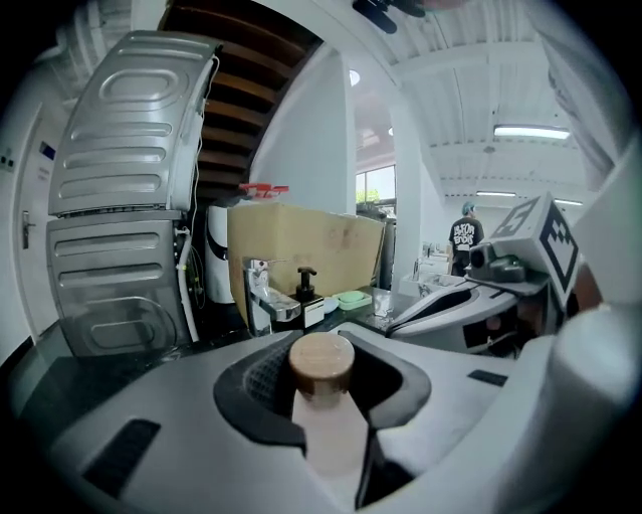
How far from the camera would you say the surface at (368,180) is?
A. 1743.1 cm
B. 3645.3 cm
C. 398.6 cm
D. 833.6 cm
C
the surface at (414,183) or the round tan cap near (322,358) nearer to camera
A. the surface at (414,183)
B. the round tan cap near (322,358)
B
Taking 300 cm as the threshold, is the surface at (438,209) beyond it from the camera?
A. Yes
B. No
A
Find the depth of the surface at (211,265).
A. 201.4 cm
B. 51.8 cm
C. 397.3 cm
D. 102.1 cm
D
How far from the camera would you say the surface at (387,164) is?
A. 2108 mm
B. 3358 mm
B
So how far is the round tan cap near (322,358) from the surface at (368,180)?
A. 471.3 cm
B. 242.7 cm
A
